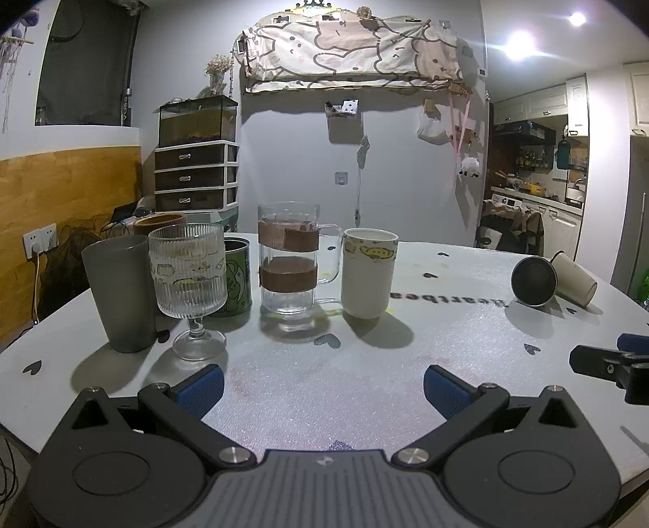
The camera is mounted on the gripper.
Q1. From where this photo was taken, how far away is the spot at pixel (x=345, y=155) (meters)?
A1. approx. 1.208 m

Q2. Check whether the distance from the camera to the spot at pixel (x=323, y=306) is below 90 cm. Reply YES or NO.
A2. YES

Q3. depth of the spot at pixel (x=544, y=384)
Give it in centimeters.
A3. approx. 24.4 cm

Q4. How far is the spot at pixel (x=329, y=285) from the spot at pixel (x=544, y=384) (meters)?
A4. approx. 0.326 m

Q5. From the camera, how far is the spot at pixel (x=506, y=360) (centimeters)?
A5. approx. 28.7 cm

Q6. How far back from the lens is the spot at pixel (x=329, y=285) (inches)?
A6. approx. 18.1 in

